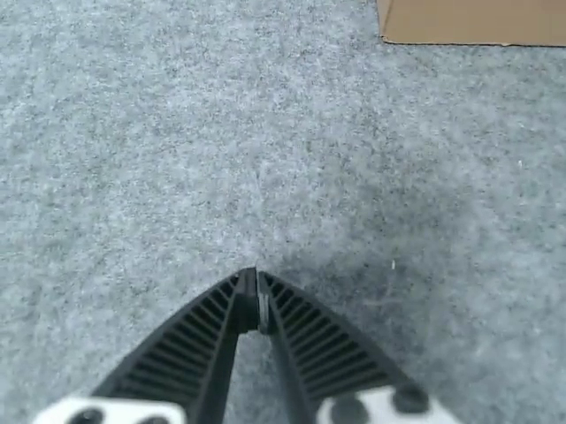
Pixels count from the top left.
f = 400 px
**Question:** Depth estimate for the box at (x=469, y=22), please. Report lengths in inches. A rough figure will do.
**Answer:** 8 in

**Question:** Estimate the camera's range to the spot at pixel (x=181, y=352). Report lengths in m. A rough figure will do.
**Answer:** 0.09 m

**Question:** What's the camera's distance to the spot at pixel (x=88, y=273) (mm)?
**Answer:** 167 mm

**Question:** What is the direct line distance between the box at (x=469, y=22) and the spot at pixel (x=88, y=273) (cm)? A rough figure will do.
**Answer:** 22 cm

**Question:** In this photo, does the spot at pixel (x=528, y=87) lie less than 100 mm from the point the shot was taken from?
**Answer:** no

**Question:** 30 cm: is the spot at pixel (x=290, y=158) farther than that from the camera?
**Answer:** no

